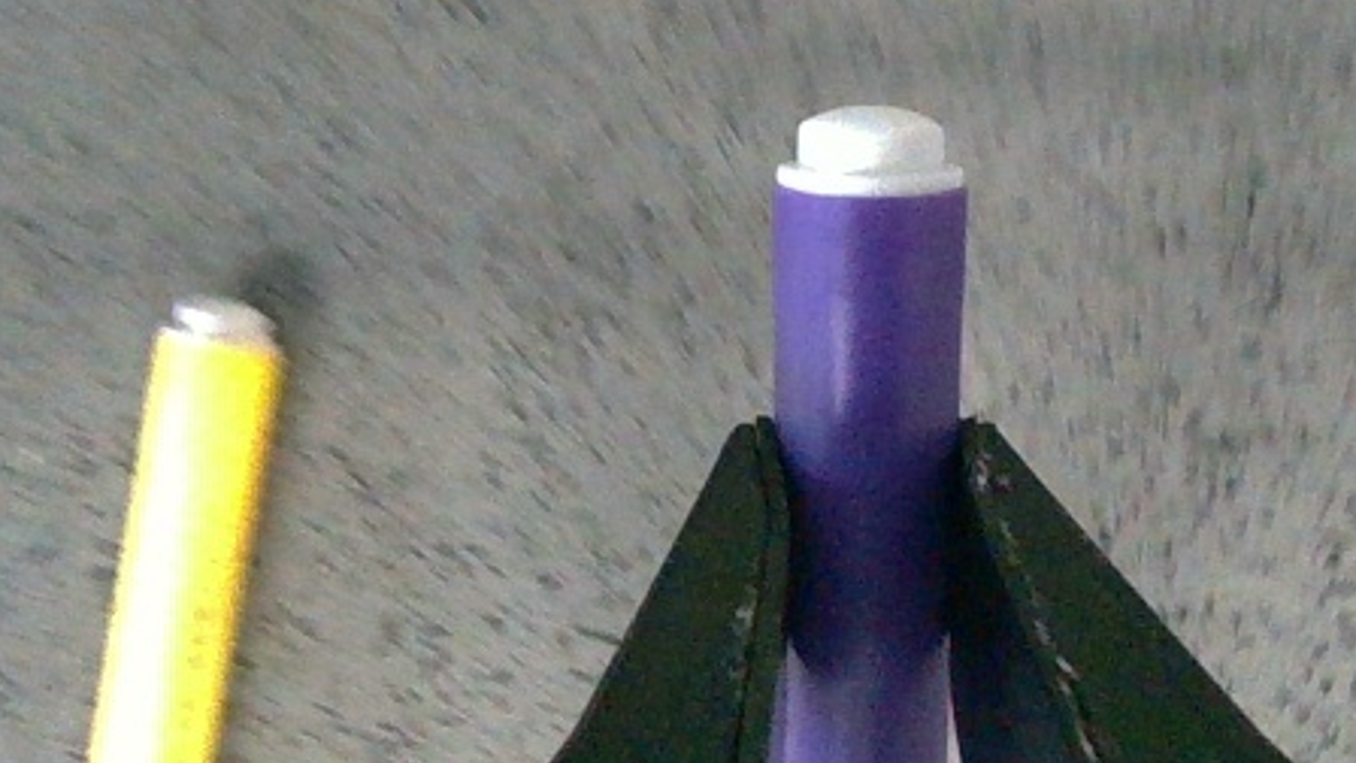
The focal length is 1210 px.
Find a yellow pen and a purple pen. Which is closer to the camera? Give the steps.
Yellow pen: pixel (216, 358), depth ≈ 17.3 cm
Purple pen: pixel (870, 213), depth ≈ 8.9 cm
Depths: 8.9 < 17.3
Closer to the camera: purple pen
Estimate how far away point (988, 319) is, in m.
0.172
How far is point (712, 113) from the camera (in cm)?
18.2
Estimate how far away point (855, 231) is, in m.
0.089
